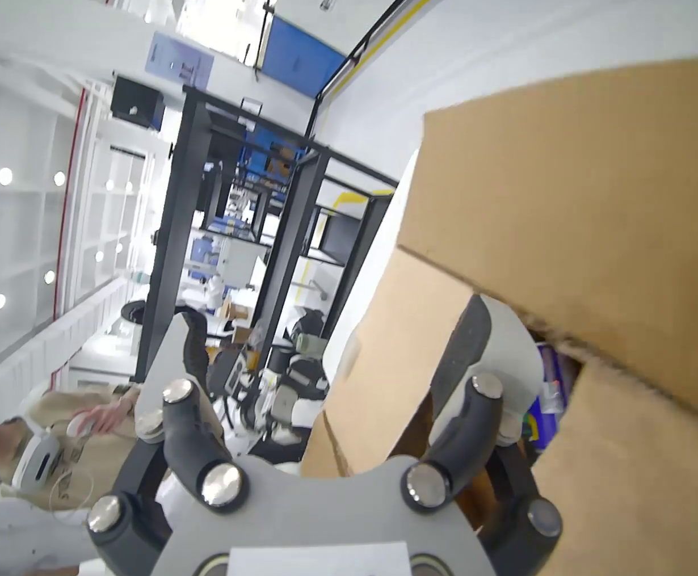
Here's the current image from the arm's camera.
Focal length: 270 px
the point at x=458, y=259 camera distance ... 21.4 centimetres
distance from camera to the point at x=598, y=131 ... 12.4 centimetres
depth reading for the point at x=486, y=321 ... 8.6 centimetres
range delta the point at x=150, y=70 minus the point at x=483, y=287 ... 271.4 centimetres
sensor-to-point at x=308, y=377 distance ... 43.3 centimetres
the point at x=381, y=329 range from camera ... 29.3 centimetres
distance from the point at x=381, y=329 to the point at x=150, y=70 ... 436.9 centimetres
